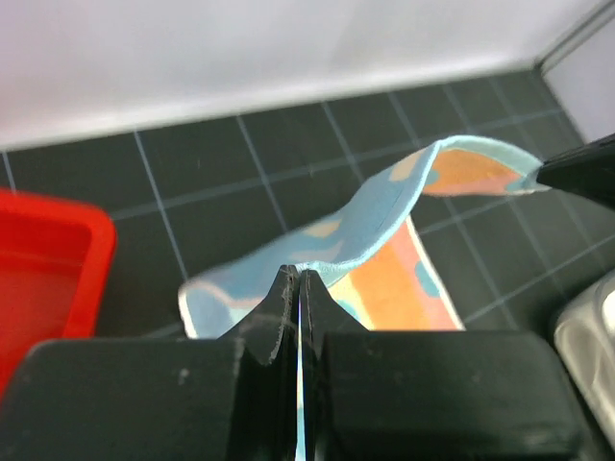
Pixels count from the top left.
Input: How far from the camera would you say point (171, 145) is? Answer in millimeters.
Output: 369 millimeters
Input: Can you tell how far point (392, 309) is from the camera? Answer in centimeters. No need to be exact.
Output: 38 centimeters
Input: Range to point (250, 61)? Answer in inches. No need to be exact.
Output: 14 inches
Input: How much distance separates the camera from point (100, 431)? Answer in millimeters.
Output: 29 millimeters
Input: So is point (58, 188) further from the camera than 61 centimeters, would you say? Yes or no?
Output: no
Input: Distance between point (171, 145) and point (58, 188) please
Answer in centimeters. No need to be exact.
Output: 11 centimeters
